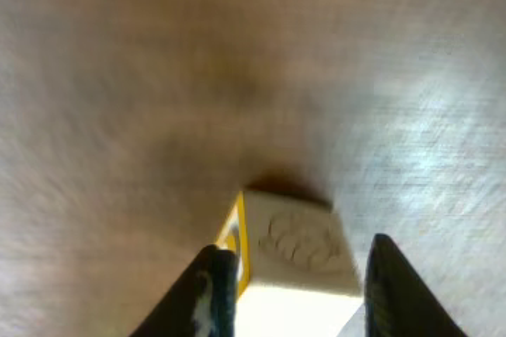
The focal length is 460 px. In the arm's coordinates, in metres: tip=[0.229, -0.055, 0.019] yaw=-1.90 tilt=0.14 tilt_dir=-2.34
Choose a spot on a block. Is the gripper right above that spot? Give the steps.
Block: at (281, 232)
Where the gripper would land: (265, 175)
Gap right in the image ~ 0.003 m
Gap up in the image ~ -0.009 m
Image right, in the arm's axes = (cos(yaw), sin(yaw)) = (cos(-1.90), sin(-1.90)) = (-0.323, -0.946)
Image up, in the arm's axes = (-sin(yaw), cos(yaw)) = (0.946, -0.323)
Move = gap right * image right + gap up * image up = 0.003 * (-0.323, -0.946) + (-0.009) * (0.946, -0.323) = (-0.009, 0.000) m
New position = tip + move = (0.229, -0.055) + (-0.009, 0.000) = (0.220, -0.055) m
Length of the move = sqrt((-0.009)**2 + 0.000**2) = 0.009 m
Lined up (within 0.02 m)? 0.009 < 0.02, so yes
